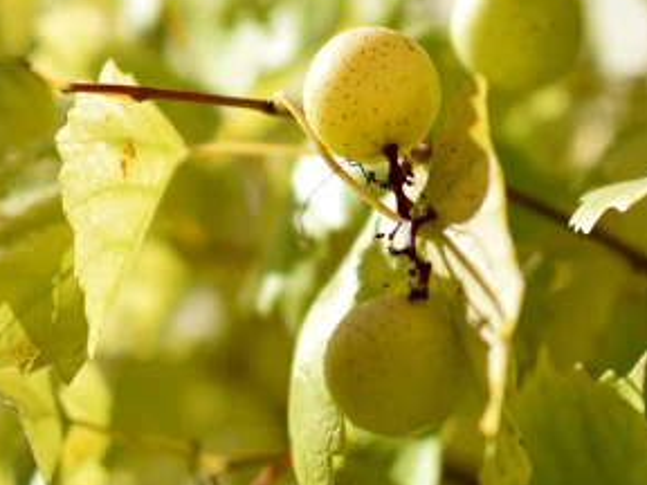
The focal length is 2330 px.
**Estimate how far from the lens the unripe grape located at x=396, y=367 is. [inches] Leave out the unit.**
14.1

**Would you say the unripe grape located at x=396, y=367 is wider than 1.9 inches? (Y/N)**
N

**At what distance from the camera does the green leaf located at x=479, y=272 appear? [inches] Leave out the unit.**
13.4

